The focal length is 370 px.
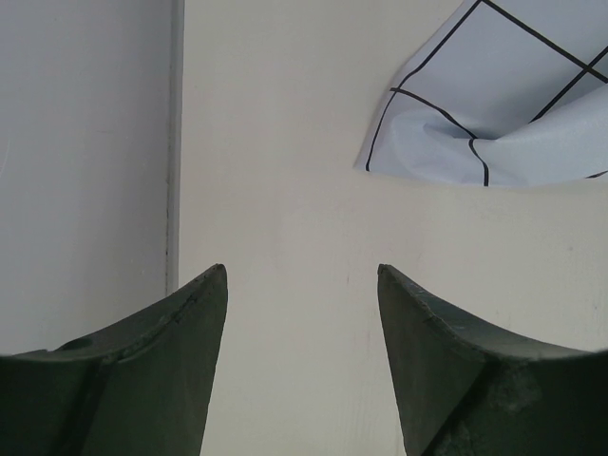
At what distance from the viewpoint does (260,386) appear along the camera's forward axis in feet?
1.07

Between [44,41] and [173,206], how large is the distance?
0.18 meters

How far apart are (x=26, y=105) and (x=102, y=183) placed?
90mm

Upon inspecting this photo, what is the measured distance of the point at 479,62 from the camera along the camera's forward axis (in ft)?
0.82

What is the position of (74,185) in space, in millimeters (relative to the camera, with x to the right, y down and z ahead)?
(-218, -40, 343)

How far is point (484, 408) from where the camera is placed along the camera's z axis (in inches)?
2.45

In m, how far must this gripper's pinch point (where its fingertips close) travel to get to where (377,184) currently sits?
0.15

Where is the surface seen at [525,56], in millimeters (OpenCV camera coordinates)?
(142, -112, 237)

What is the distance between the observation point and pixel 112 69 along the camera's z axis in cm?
37.1

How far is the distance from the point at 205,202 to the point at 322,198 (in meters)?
0.12

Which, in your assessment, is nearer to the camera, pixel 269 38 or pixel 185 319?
pixel 185 319

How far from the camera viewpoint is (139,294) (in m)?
0.41

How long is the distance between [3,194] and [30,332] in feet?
0.39

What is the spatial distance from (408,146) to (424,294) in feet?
0.60

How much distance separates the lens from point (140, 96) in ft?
1.32

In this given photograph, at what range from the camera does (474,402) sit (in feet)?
0.21

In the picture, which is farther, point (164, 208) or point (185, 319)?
point (164, 208)

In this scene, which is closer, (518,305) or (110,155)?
(518,305)

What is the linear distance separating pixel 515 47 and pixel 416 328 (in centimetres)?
23.0

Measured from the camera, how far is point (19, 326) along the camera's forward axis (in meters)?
0.31

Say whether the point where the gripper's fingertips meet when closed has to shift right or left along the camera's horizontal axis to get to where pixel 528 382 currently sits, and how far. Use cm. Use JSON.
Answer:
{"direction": "right", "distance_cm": 3.2}

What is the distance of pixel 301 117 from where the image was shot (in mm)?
310

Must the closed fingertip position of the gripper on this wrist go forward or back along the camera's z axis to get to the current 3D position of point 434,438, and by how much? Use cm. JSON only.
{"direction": "back", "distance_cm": 6.3}

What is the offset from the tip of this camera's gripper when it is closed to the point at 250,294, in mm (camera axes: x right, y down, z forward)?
(-49, 40, 184)

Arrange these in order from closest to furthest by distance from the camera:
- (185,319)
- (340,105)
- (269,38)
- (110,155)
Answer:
(185,319)
(340,105)
(269,38)
(110,155)

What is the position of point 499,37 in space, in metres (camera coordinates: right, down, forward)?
(0.128, -0.128, 0.244)

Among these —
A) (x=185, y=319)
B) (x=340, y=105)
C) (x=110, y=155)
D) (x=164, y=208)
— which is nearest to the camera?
(x=185, y=319)
